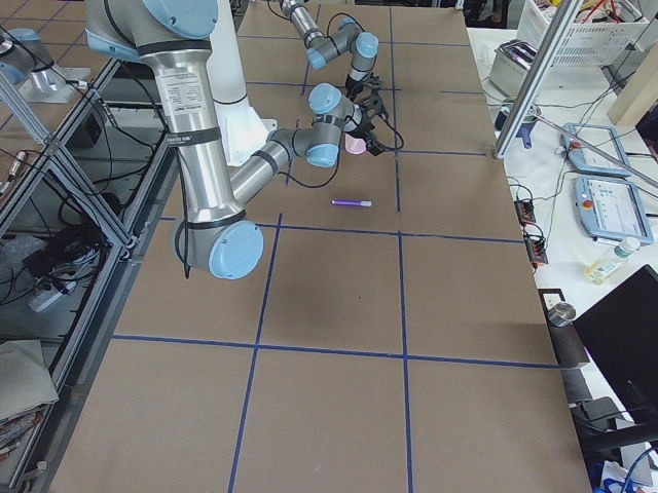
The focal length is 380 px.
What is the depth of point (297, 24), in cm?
146.0
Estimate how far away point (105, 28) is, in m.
0.625
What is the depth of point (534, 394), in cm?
95.4
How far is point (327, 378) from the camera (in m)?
0.980
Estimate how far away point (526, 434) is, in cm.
90.4
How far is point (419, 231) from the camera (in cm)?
124.9
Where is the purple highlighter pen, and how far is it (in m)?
(346, 202), 1.307 m
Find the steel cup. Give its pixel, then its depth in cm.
(562, 314), 109.3 cm
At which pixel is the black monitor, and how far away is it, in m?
(619, 329), 0.852 m
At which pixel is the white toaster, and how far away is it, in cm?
(513, 60), 176.9 cm
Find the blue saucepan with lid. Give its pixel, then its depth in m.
(527, 122), 1.642 m
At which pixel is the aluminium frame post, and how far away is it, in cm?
(565, 17), 101.5 cm
